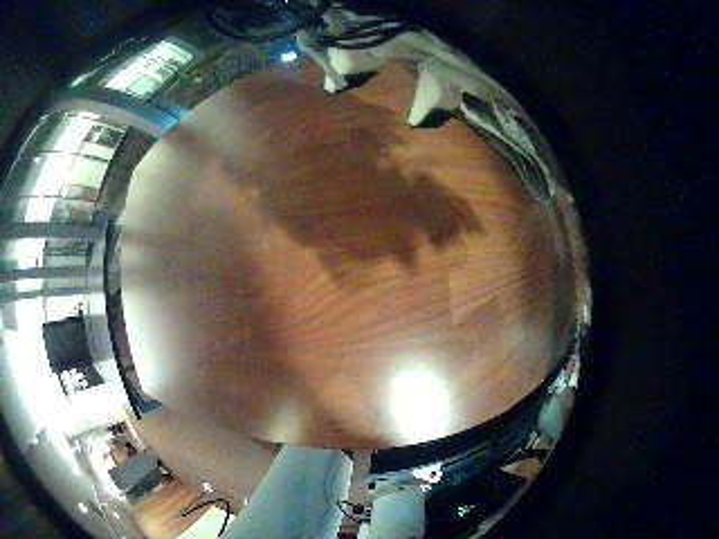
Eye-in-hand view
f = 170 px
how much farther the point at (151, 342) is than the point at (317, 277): 9.9 cm.
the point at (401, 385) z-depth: 11.2 cm.
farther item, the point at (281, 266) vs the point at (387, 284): The point at (281, 266).
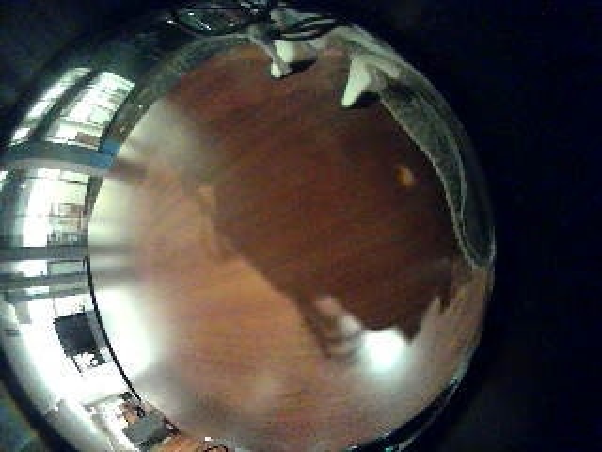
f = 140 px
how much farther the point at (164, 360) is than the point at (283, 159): 5.3 cm.
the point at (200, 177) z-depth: 8.7 cm.
